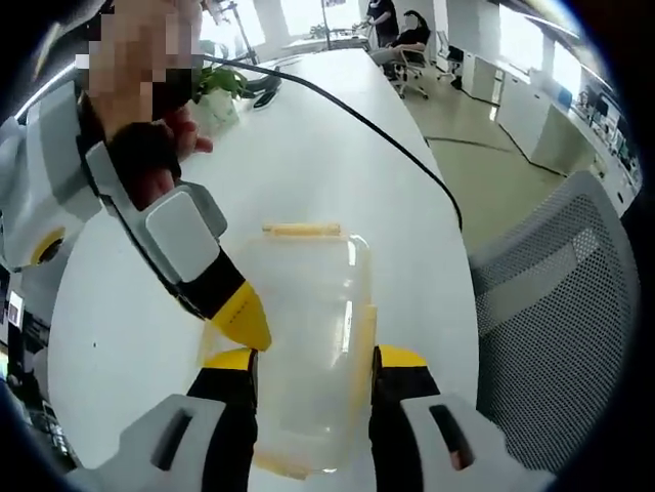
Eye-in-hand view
> camera distance: the spot at (330,396) less than the spot at (305,144)? True or false?
true
> camera distance: the spot at (267,100) less than the spot at (205,415)? True or false?
false
> camera distance: the spot at (459,360) less than the spot at (355,187)? True or false?
true
> Q: distance between the spot at (305,144) and the spot at (267,100), in centimeters?
30.6
> Give me the depth of the spot at (223,156). Measure in centimeters.
40.7
> Find the distance between the spot at (355,187) and the spot at (223,156). Measure in centimeters.
30.8
